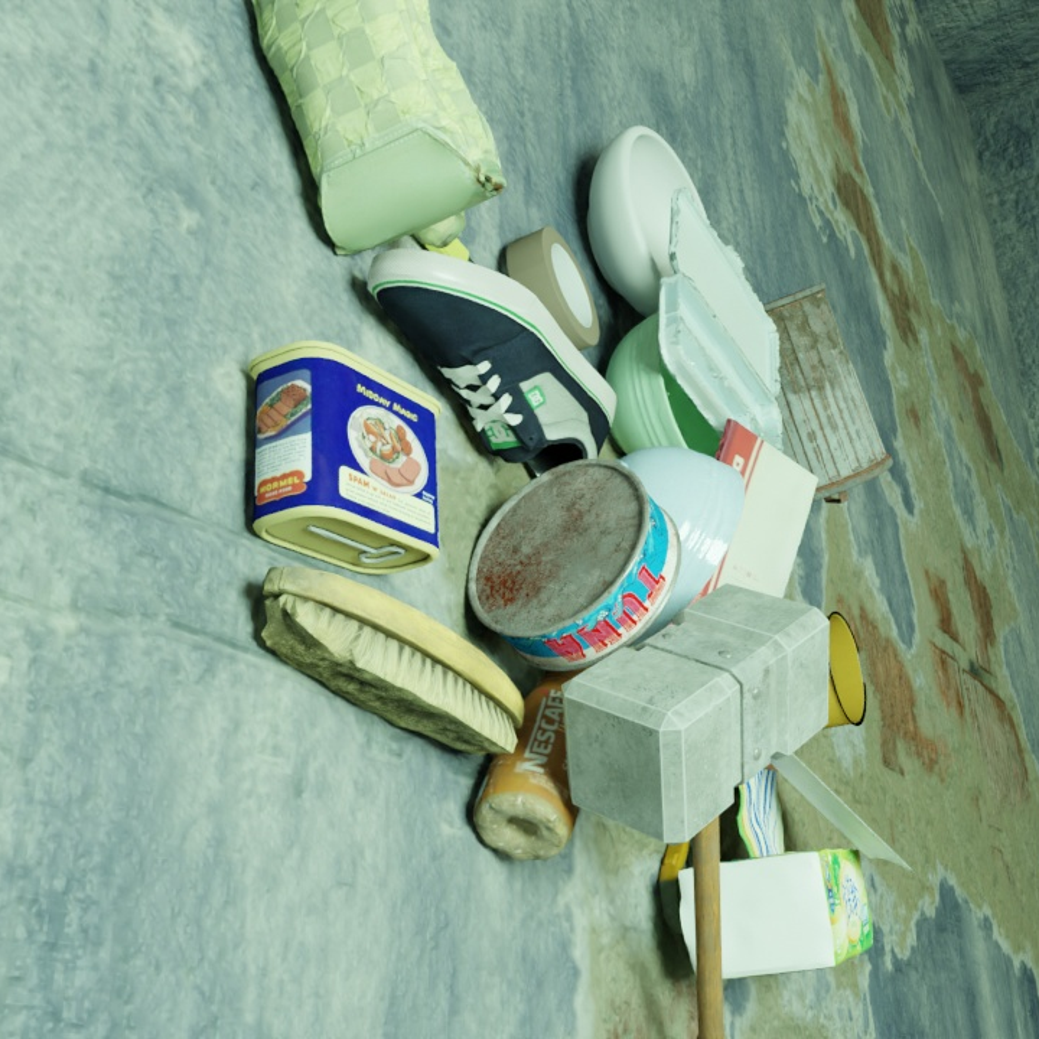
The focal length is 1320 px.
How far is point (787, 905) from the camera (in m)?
0.916
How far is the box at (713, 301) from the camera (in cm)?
108.9
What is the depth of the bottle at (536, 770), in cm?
82.1
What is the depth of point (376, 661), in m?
0.681
